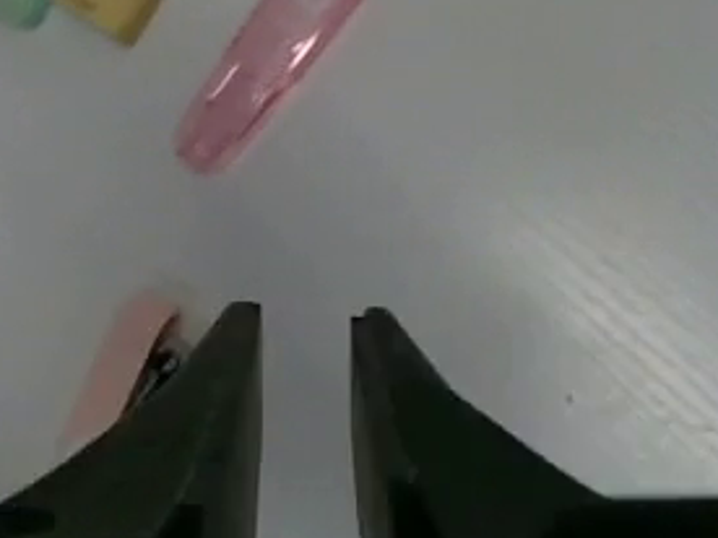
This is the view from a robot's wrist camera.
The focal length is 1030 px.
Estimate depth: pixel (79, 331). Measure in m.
approximately 0.344 metres
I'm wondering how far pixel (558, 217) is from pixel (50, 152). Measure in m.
approximately 0.172 metres
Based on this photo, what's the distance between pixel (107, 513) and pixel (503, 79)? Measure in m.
approximately 0.269 metres
